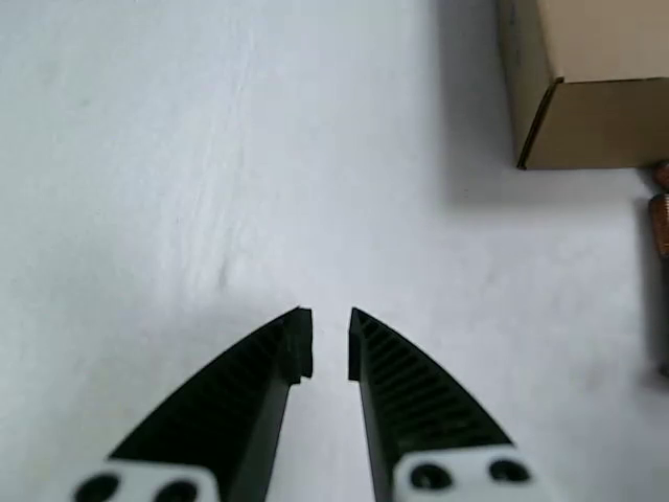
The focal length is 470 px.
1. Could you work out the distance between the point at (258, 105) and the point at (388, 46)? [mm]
Close to 79 mm.
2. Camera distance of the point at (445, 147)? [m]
I'd estimate 0.225 m.
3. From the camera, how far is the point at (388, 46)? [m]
Close to 0.262 m.
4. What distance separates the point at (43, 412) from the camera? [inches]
Approximately 7.6 in.
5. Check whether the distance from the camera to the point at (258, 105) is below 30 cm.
yes
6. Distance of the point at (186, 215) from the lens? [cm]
Somewhere near 22.8 cm.
